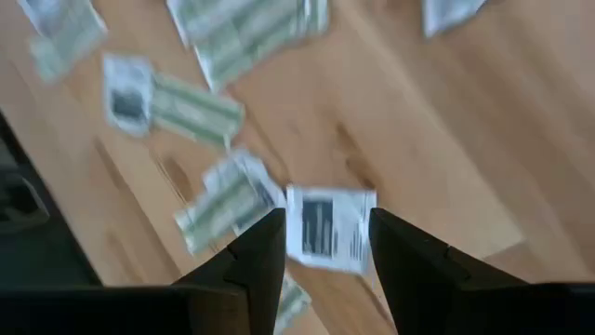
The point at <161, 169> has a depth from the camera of 23 cm.
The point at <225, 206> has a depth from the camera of 21 cm.
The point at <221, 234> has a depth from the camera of 22 cm.
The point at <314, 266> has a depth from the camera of 20 cm.
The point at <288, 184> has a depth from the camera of 19 cm.
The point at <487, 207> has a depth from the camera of 16 cm.
